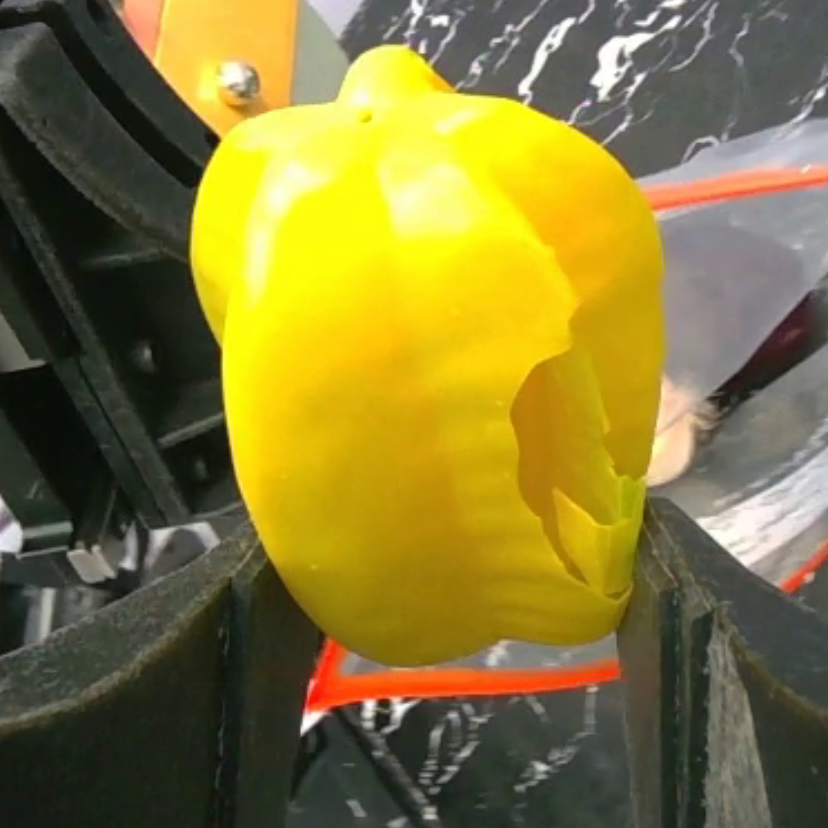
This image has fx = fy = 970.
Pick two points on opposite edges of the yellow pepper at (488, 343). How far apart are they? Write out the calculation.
True span ≈ 4.9 cm
Endpoints: (224, 381), (663, 318)
Span in pixels = √((663 - 224)² + (381 - 318)²) = 443 px
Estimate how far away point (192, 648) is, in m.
0.09
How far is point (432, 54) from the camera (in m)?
0.62
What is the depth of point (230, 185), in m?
0.10
